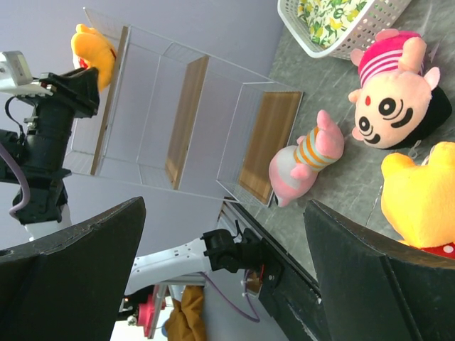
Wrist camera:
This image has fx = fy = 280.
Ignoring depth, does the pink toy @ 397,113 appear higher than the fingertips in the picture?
Yep.
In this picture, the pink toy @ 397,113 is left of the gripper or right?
Right.
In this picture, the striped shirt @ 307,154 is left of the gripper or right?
Right.
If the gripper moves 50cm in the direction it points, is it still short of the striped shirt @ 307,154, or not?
Nope.
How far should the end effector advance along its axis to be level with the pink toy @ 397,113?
Approx. 0.192m.
